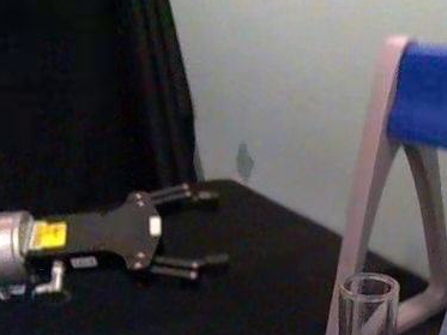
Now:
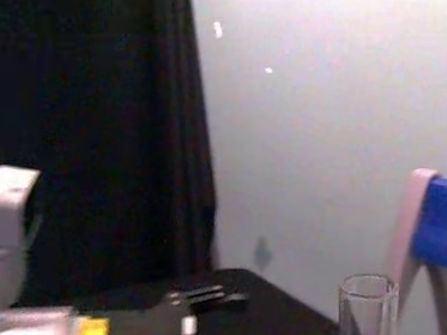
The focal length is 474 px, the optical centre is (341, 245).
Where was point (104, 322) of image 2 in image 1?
[63, 226]
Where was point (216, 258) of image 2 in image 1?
[199, 170]
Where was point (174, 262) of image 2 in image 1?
[156, 177]
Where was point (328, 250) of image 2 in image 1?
[310, 150]
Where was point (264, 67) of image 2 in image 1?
out of view
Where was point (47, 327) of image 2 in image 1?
[0, 233]
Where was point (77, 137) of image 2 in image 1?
[31, 43]
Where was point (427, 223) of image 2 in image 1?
[402, 98]
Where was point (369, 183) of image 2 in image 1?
[347, 70]
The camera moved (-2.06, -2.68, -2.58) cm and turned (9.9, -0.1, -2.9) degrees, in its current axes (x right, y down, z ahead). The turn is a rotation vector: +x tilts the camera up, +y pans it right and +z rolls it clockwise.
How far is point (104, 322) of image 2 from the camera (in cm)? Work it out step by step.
Match in image 1: (63, 226)
Lens distortion: small
With the camera's turn undone = (63, 226) rotated by (-9.9, 0.1, 2.9) degrees = (62, 294)
Disparity in x = 62 - 104 = -42 px
Pixels from centre = 62 - 341 = -279 px
Depth = (focal length * move right - pixels from centre * move ahead) / disparity = (474 * (-2.06) - (-279) * (-2.58)) / (-42) = (-976.44 - 719.82) / (-42) = -1696.26 / (-42) = 40.4 cm
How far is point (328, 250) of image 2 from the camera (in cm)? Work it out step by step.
Match in image 1: (310, 150)
Lens distortion: small
With the camera's turn undone = (310, 150) rotated by (-9.9, 0.1, 2.9) degrees = (314, 232)
Disparity in y = 232 - 250 = -18 px
Pixels from centre = 232 - 245 = -13 px
Depth = (focal length * move down - pixels from centre * move ahead) / disparity = (474 * (-2.68) - (-13) * (-2.58)) / (-18) = (-1270.32 - 33.54) / (-18) = -1303.86 / (-18) = 72.4 cm
